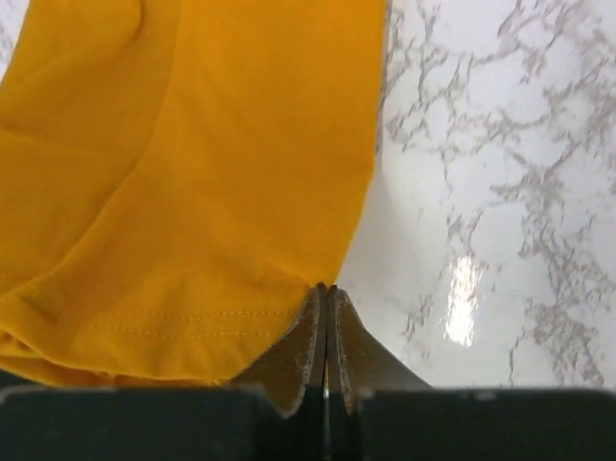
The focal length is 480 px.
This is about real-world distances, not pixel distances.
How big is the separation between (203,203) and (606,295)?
19.8cm

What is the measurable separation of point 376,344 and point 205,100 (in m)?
0.18

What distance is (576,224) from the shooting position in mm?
222

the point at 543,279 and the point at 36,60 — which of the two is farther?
the point at 36,60

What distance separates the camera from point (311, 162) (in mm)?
235

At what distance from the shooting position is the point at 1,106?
24.3 cm

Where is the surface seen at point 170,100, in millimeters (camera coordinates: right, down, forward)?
(-70, -66, 248)

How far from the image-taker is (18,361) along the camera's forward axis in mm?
184

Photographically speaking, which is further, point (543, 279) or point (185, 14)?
point (185, 14)

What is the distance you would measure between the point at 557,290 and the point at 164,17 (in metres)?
0.24

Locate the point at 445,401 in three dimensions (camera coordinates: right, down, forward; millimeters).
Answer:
(10, 12, 33)

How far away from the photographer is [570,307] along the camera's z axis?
0.22 metres

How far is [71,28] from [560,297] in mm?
285

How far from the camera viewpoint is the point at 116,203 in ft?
0.75

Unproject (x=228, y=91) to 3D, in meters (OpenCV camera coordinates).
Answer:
(-0.039, -0.069, 0.240)

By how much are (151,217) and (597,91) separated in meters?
0.22

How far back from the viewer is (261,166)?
0.774ft

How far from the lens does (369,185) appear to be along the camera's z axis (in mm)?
240

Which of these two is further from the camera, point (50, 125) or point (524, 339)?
point (50, 125)

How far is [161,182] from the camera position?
23.7 cm

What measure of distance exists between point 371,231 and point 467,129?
69mm
